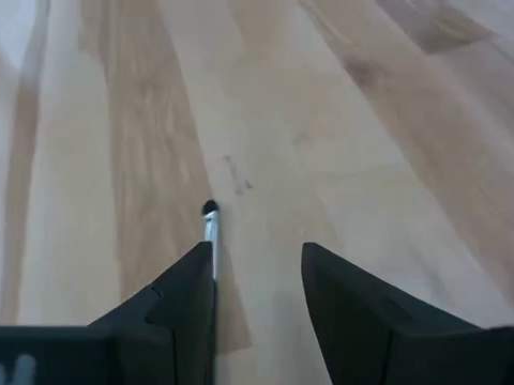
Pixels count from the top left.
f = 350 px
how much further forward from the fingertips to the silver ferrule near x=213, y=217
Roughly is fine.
~4 cm
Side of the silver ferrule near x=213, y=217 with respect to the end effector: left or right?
Left
